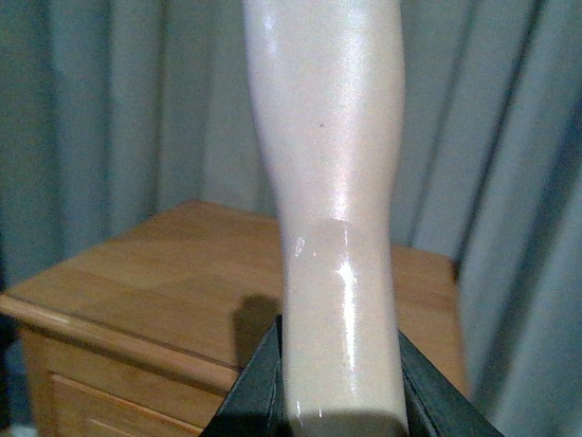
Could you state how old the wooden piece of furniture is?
The age of the wooden furniture cannot be determined from this photo.
Camera distance of the spot at pixel (353,23)?
about 93 mm
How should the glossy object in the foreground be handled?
It should be held firmly but gently, as its smooth surface may be slippery and could be scratched.
Which is farther away in this picture, the spot at pixel (426,370) or the spot at pixel (65,291)?
the spot at pixel (65,291)
Can you tell if the spot at pixel (131,308) is more than 700 mm away from the camera? Yes or no?
no
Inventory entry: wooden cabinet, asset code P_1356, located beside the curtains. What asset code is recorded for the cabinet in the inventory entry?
P_1356
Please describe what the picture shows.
The picture shows a glossy, cream-coloured, tapered object between dark gripper fingers, with a brown wooden piece of furniture and blue-grey curtains behind it.
how far away is the glossy cream brush handle @ (327,139) from the camera in this shot
about 89 mm
